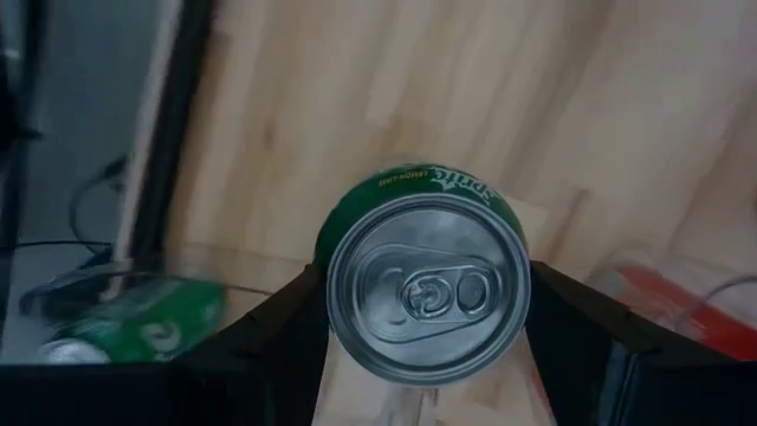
<question>What's the move from fingertips to the can @ (421, 241), per gripper axis? Answer in inches.</question>
<answer>0.0 inches to the right, 0.6 inches up and 0.2 inches back in the hand's frame.</answer>
